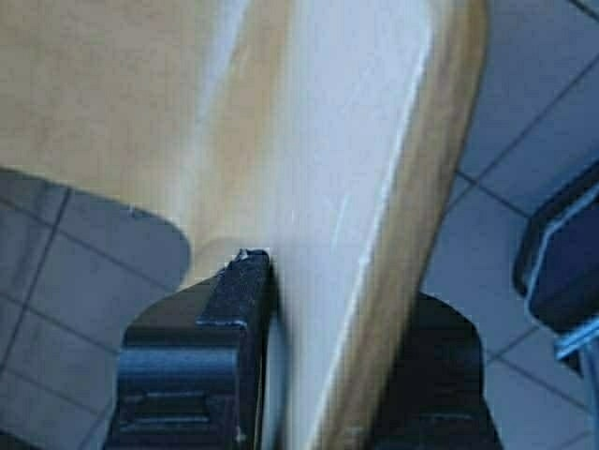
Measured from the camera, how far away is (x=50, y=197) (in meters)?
1.104

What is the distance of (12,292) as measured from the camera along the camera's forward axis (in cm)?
127.1

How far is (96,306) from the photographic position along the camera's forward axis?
4.135 ft

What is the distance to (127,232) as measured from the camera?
1114 millimetres

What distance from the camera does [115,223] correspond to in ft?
3.631

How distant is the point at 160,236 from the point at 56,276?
0.934ft

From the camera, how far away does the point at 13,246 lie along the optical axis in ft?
3.889

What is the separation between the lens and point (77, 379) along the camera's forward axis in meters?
1.429

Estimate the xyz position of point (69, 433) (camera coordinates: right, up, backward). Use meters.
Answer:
(-0.683, -0.596, -1.583)

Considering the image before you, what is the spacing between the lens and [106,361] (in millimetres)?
1367

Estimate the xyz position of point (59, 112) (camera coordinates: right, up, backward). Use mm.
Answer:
(-226, 82, -504)

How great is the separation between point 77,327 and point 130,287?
8.39 inches

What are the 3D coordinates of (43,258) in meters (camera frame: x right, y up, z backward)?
(-0.571, -0.099, -1.202)

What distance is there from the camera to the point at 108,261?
1.173 metres
